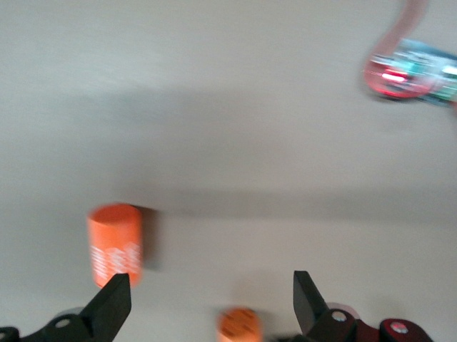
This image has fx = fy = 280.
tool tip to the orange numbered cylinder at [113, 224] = 14.5 centimetres
